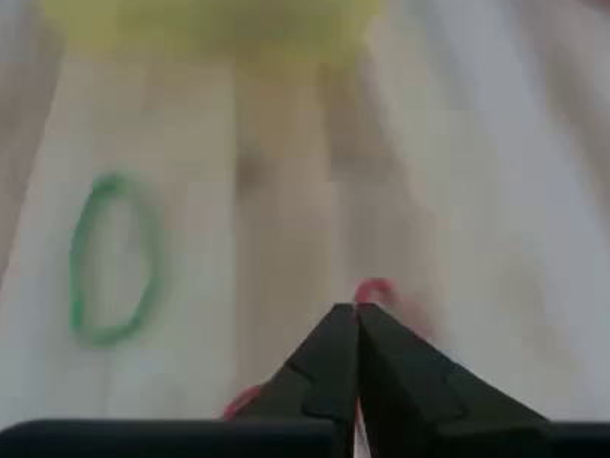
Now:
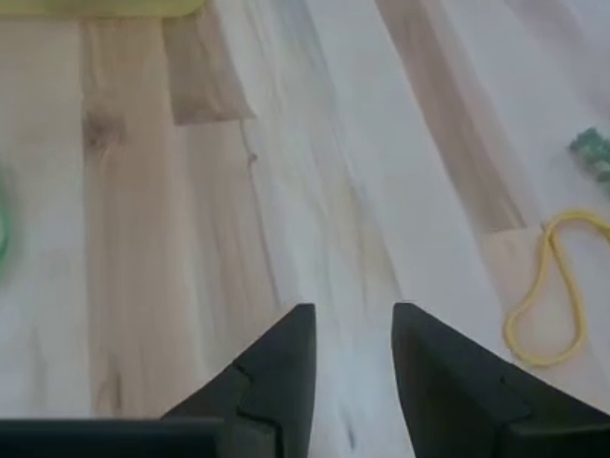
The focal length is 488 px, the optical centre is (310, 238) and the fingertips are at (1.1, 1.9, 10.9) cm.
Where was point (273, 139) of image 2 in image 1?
[427, 193]
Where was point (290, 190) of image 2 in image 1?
[443, 245]
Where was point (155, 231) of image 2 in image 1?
[306, 284]
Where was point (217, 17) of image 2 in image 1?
[372, 62]
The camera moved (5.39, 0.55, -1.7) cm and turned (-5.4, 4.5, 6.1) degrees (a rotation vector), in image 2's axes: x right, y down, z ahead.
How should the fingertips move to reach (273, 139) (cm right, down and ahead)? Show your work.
Same point in image 1: (427, 193)
Lens distortion: small
Corrected for the turn = (427, 193) rotated by (5.4, -4.5, -6.1) degrees = (381, 137)
Parallax in x = 381 − 273 = 108 px
Pixels from centre = 381 − 310 = 71 px
Depth = (focal length × move right − pixels from centre × move ahead) / parallax = (488 × 5.39 − 71 × (-1.7)) / 108 = (2630.32 − (-120.7)) / 108 = 2751.02 / 108 = 25.5 cm
Right of the camera = (x − centre x) × depth / focal length = (273 − 310) × 25.5 / 488 = -1.9 cm
Down from the camera = (y − centre y) × depth / focal length = (139 − 238) × 25.5 / 488 = -5.2 cm
Offset = (right, down, depth) − fingertips = (-1.9, -5.2, 25.5) − (1.1, 1.9, 10.9) = (-3.0, -7.1, 14.6) cm
Is that point where the fingertips would close? no
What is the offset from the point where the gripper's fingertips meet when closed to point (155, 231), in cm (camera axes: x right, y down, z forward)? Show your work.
Same point in image 1: (306, 284)
Lens distortion: small
Corrected for the turn = (306, 284) rotated by (5.4, -4.5, -6.1) degrees = (270, 240)
Parallax in x = 270 − 155 = 115 px
Pixels from centre = 270 − 310 = -40 px
Depth = (focal length × move right − pixels from centre × move ahead) / parallax = (488 × 5.39 − (-40) × (-1.7)) / 115 = (2630.32 − 68) / 115 = 2562.32 / 115 = 22.3 cm
Right of the camera = (x − centre x) × depth / focal length = (155 − 310) × 22.3 / 488 = -7.1 cm
Down from the camera = (y − centre y) × depth / focal length = (231 − 238) × 22.3 / 488 = -0.3 cm
Offset = (right, down, depth) − fingertips = (-7.1, -0.3, 22.3) − (1.1, 1.9, 10.9) = (-8.2, -2.2, 11.4) cm
Is that point where the fingertips would close? no
